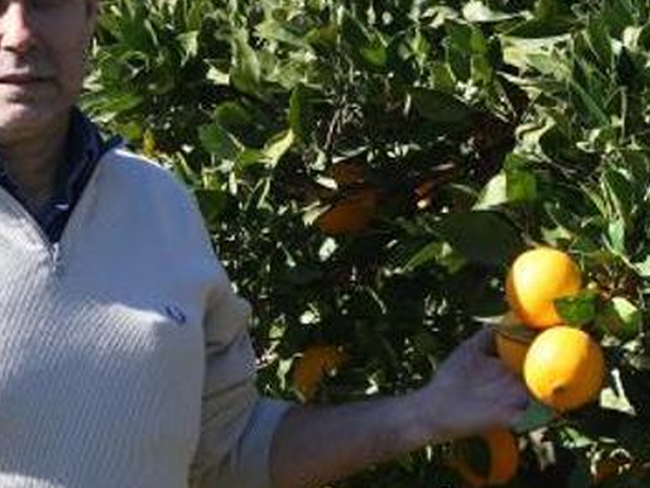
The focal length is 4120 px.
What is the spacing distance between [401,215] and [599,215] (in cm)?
86

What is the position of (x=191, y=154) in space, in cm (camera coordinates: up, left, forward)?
(10, 15, 469)

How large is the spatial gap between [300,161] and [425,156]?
0.16 metres

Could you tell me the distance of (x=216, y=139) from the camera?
445 cm

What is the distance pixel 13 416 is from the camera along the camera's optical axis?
3640mm

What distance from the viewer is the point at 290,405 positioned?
14.2 feet

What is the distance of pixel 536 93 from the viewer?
4.10m

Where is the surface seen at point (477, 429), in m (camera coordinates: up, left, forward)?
(-0.19, -0.15, 4.12)

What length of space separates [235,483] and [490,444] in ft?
1.27

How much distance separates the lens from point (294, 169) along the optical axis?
4570 mm

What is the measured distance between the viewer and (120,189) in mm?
3928

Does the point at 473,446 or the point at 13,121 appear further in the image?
the point at 473,446

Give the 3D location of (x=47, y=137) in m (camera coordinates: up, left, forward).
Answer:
(0.10, 0.26, 3.83)

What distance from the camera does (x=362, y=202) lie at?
465cm

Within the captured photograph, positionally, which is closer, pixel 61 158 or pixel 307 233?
pixel 61 158

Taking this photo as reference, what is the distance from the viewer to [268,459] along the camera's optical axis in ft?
13.9

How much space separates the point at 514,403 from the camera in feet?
13.4

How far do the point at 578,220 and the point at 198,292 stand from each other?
37 centimetres

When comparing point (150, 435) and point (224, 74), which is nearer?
point (150, 435)

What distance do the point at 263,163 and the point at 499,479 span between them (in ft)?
1.47

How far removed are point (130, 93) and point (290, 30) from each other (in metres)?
0.30
